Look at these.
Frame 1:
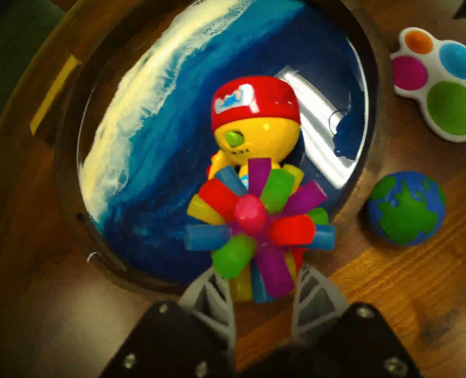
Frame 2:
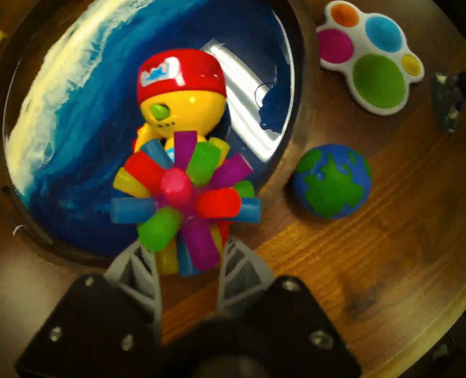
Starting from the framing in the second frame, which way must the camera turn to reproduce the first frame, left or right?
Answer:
Left
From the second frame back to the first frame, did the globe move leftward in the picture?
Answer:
No
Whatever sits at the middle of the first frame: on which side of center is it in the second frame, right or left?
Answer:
Left
